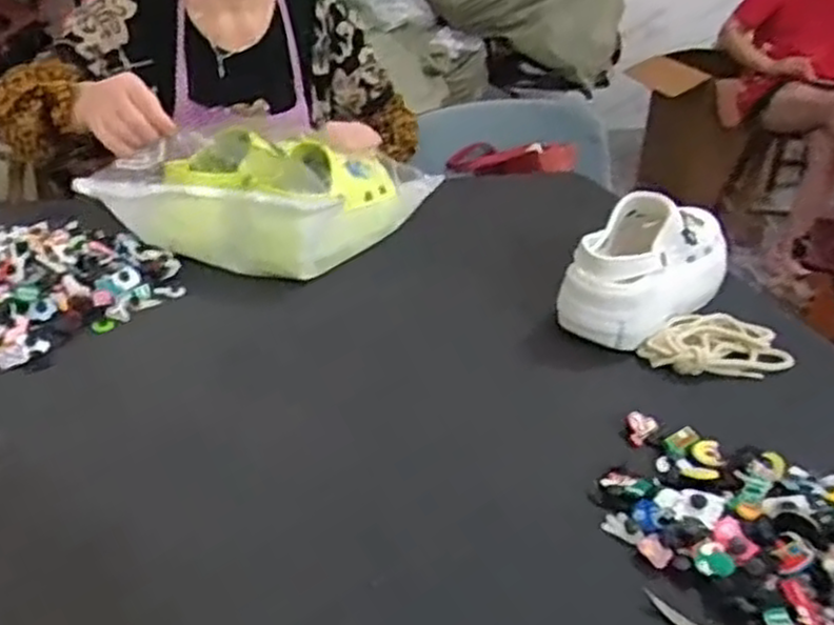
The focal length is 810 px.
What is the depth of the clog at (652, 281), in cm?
81.5
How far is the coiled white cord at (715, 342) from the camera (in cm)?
75.6
